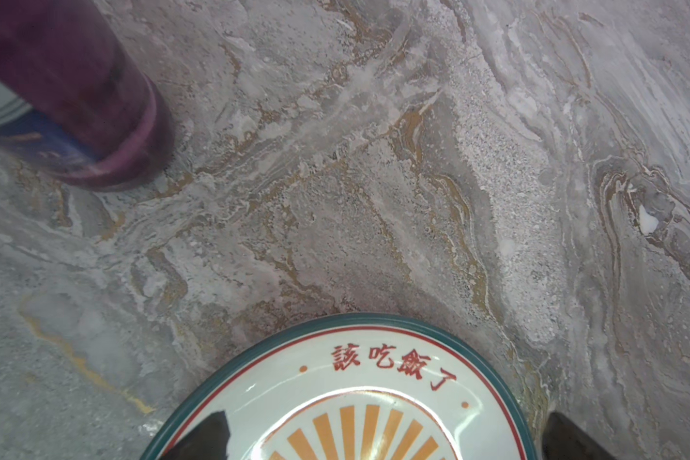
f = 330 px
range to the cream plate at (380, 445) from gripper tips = 3.5 in.
